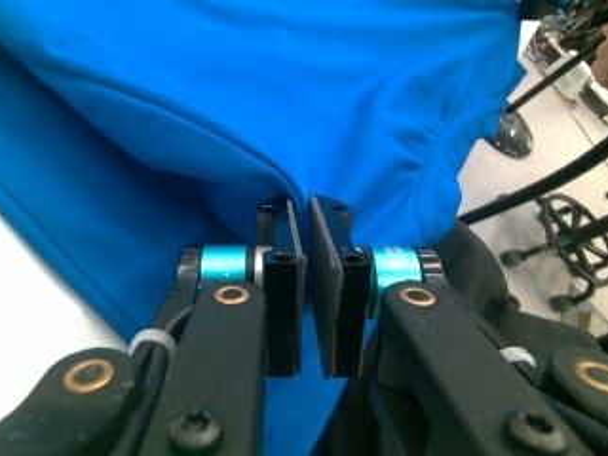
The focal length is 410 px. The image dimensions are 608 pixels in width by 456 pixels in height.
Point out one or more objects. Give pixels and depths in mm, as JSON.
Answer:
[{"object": "blue cloth", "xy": [242, 86], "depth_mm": 167}]

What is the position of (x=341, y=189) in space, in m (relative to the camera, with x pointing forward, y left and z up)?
(0.159, -0.014, 0.015)

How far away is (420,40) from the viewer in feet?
0.733

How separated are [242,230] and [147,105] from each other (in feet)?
0.171

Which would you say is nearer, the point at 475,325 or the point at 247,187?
the point at 475,325

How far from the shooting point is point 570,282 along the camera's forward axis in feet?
5.157

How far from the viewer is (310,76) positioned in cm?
18.3

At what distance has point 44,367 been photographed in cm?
10.5

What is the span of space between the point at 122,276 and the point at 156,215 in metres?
0.026

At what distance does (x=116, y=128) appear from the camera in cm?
11.6

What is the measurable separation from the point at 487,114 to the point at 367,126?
84 millimetres

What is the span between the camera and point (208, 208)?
146mm

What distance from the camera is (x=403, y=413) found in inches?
2.95

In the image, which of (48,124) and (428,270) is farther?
(48,124)

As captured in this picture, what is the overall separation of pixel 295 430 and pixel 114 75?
0.106 metres

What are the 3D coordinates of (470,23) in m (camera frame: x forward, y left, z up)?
(0.247, -0.095, 0.118)

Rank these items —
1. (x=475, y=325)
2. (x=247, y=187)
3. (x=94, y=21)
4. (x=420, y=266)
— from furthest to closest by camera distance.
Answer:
(x=94, y=21)
(x=247, y=187)
(x=420, y=266)
(x=475, y=325)

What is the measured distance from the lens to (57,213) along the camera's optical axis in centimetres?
11.0
